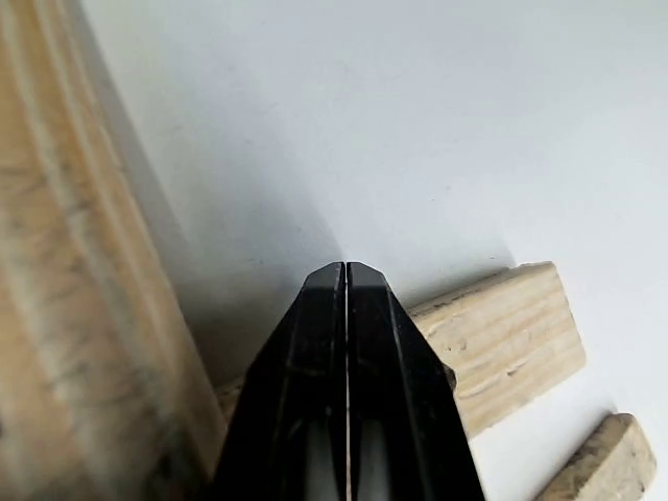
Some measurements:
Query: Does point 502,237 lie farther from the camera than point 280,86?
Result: Yep
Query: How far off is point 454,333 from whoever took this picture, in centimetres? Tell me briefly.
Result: By my estimate, point 454,333 is 10.9 centimeters from the camera.
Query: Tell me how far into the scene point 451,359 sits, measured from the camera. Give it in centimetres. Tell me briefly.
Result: The depth at point 451,359 is 10.8 centimeters.
